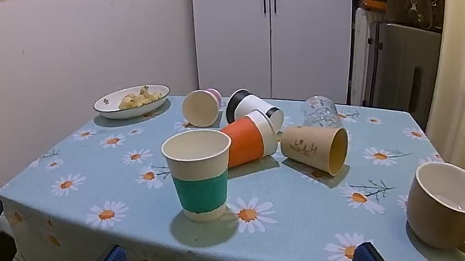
Looking at the teal-banded paper cup at column 189, row 145, how wide is it? In millimeters, please. Return JSON. Answer: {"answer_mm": 61}
Length of the teal-banded paper cup at column 189, row 145? In millimeters, please. Return JSON. Answer: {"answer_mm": 106}
Report the depth value at the teal-banded paper cup at column 189, row 145. In millimeters, please. Return JSON. Answer: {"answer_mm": 328}
Depth reading at the tan cup at column 458, row 193? In millimeters, please. Return JSON. Answer: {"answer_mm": 269}
